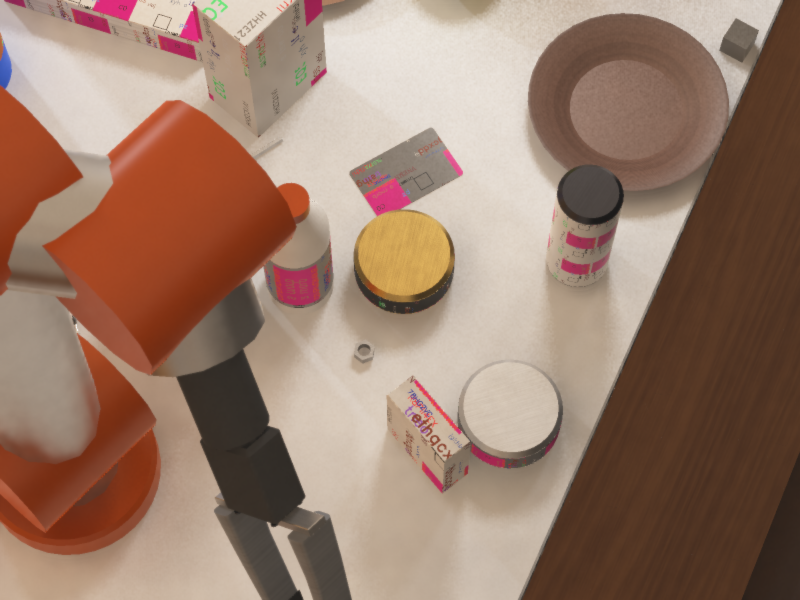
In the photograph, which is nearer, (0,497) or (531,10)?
(0,497)

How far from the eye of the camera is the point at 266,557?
4.151 ft

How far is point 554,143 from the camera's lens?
1688 mm

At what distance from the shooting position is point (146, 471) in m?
1.555

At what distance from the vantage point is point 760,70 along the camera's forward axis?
8.405ft

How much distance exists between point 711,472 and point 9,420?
1210 millimetres

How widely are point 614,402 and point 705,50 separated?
2.462 feet

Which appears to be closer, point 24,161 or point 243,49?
point 24,161

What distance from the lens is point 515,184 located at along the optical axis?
169.1 centimetres

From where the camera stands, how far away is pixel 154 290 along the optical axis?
1069 millimetres

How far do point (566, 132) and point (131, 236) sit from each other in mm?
708

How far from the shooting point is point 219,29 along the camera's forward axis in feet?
5.165

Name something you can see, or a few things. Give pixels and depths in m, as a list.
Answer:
- box (260, 55): 1.596 m
- can (584, 225): 1.536 m

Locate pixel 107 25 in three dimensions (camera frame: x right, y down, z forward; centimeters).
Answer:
(-26.1, -24.4, 173.5)

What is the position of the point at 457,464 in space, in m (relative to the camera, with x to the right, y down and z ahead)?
(0.045, 0.130, 1.541)

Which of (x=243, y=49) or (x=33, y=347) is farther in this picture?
(x=243, y=49)

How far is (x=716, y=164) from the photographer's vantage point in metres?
2.509

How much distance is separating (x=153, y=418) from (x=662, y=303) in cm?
108.3
